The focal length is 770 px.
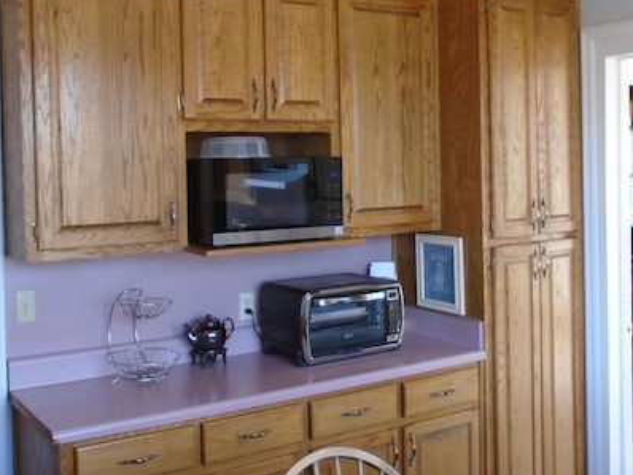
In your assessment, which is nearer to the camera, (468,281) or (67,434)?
(67,434)

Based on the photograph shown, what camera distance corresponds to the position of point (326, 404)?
2597mm

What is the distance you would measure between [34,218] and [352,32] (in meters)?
1.34

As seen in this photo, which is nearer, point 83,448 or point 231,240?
point 83,448

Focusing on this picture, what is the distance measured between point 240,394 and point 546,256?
1.41 meters

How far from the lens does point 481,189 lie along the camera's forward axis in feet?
9.69

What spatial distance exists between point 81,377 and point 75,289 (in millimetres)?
300

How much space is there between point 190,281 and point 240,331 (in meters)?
0.29

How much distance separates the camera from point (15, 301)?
99.1 inches

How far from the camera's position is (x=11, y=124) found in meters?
2.33

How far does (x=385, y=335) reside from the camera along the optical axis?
293cm

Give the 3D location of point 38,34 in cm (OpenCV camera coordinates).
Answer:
(-83, -61, 221)

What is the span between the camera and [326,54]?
9.09ft

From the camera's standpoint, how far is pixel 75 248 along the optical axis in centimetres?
232

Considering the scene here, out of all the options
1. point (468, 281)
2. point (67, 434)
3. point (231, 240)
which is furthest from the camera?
point (468, 281)

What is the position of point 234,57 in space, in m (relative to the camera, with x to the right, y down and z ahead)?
(-0.28, -0.61, 2.57)

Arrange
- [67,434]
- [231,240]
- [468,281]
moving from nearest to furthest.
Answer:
[67,434], [231,240], [468,281]

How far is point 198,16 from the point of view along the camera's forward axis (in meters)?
2.48

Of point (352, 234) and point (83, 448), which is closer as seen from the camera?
point (83, 448)

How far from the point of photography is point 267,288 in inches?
115

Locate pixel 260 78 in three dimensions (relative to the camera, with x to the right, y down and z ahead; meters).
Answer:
(-0.20, -0.55, 2.62)

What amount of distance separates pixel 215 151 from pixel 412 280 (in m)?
1.16

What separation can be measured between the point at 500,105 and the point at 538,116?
8.4 inches
